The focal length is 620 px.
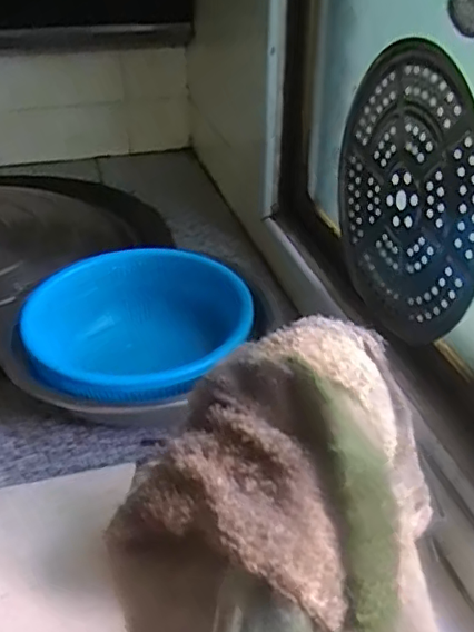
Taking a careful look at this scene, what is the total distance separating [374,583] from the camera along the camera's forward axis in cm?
14.0

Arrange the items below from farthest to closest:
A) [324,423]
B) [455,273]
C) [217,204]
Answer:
[217,204]
[455,273]
[324,423]

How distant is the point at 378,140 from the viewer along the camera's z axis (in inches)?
25.81

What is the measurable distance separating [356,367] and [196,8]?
122.6cm

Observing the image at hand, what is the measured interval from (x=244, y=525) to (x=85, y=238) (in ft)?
3.706

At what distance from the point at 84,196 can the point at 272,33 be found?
585mm

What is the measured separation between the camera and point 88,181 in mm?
1339

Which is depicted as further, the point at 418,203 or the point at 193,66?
the point at 193,66

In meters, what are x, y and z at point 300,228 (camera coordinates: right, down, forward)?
(0.096, -0.130, 0.934)

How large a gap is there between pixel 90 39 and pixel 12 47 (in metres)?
0.161

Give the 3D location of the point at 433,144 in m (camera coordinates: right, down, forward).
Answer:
(0.174, -0.152, 0.557)

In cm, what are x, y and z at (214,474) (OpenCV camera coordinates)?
(-0.5, 3.7, 14.2)

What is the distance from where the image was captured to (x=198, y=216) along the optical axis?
1.248 metres

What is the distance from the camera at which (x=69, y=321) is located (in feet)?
2.573

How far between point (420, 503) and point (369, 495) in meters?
0.168

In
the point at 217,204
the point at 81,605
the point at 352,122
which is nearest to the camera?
the point at 81,605

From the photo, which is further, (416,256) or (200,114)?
(200,114)

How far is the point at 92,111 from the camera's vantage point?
4.637ft

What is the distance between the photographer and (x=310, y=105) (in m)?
0.833

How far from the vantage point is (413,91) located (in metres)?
0.570

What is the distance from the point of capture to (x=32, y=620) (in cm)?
48.3

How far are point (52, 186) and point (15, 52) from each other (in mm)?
288

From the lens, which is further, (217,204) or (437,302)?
(217,204)
